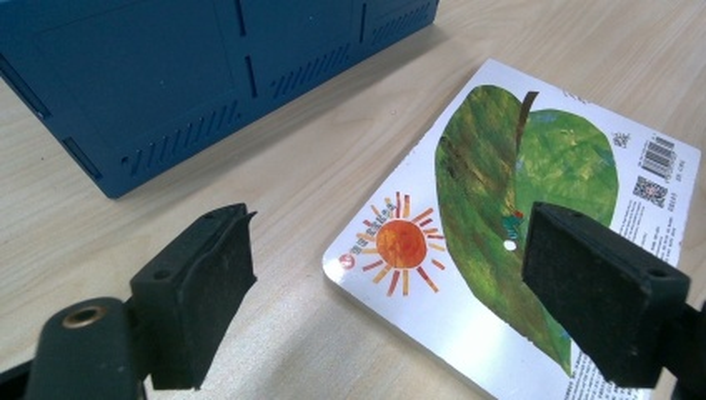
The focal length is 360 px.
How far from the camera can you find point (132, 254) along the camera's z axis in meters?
0.159

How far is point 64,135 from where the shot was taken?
134 millimetres

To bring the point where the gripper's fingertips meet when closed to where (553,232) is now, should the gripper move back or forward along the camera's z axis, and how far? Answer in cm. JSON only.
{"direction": "back", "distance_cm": 2.9}

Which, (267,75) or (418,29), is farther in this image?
(418,29)

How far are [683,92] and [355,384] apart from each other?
0.986 ft

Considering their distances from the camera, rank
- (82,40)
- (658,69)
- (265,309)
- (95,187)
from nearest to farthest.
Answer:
(82,40), (265,309), (95,187), (658,69)

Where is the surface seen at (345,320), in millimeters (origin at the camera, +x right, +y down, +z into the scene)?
(-3, 50, 149)

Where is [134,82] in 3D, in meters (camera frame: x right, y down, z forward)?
(-0.087, -0.047, 0.142)

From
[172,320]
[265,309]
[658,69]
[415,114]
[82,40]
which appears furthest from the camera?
[658,69]

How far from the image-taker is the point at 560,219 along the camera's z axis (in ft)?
0.278

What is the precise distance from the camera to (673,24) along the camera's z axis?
12.20 inches

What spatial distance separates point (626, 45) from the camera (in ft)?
0.935

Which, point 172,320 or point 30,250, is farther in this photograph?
point 30,250

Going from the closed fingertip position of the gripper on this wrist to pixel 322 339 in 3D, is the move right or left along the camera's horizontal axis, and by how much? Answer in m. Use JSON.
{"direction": "left", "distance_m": 0.022}

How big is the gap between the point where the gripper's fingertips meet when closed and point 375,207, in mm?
62

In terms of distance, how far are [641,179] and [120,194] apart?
0.261m

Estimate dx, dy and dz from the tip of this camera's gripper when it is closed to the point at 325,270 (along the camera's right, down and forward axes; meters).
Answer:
(-0.022, 0.023, 0.041)

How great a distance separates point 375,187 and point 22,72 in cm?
14.3

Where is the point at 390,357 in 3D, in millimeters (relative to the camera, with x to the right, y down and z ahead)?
(15, 62, 143)

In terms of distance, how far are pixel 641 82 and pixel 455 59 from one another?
0.447ft

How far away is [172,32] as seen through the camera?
0.461 feet

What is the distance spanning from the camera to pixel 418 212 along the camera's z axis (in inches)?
6.83

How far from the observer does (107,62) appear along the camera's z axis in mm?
130

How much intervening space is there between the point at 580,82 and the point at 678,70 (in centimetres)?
8.7

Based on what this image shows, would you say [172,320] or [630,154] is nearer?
[172,320]

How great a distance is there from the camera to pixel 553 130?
0.669ft
